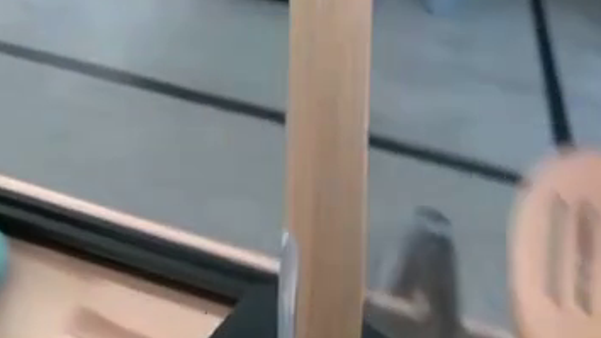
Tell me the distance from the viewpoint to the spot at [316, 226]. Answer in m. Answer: 0.07
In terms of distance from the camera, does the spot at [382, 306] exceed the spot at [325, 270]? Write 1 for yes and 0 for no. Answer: 1
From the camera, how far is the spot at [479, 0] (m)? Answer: 3.05
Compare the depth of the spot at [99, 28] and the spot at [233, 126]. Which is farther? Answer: spot at [99, 28]
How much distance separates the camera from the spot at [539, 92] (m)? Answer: 2.41
